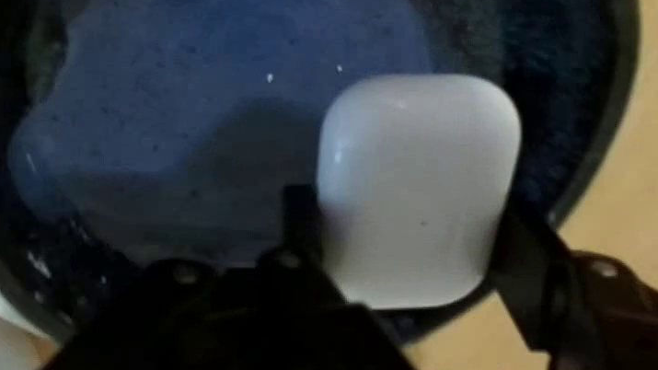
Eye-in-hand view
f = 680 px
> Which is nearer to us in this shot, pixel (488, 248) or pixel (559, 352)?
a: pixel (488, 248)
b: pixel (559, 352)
b
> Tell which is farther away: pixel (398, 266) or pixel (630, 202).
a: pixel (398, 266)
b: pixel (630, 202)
b
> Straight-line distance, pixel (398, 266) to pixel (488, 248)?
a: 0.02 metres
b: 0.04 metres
a
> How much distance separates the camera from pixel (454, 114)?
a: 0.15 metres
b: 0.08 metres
a
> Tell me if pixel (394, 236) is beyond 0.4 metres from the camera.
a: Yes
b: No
b
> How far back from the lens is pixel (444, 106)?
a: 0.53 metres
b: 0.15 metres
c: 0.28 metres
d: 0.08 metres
b
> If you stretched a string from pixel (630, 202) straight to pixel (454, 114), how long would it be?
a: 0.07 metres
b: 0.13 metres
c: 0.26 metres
c
